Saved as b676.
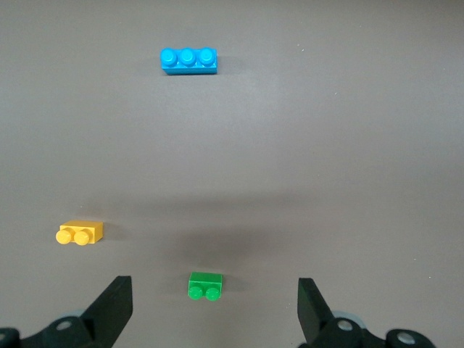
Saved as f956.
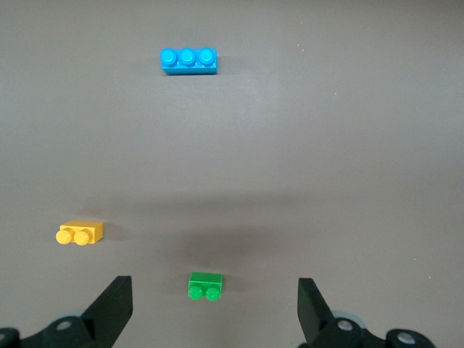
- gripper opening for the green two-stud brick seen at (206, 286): 6 centimeters.
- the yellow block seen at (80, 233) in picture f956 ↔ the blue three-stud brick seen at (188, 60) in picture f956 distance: 35 centimeters.
